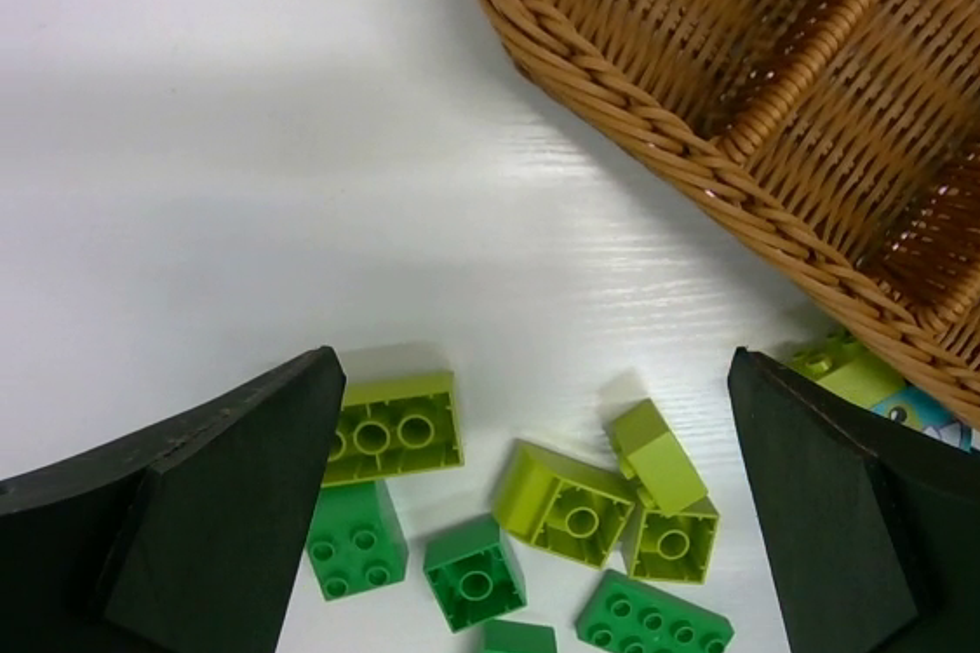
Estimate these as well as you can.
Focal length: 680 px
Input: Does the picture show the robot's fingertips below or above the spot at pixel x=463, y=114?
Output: below
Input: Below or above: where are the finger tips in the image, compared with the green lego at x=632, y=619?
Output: above
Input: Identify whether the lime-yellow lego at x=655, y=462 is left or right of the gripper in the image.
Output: right
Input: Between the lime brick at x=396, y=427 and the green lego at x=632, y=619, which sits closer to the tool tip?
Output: the lime brick
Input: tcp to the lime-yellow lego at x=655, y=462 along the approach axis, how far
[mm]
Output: approx. 29 millimetres
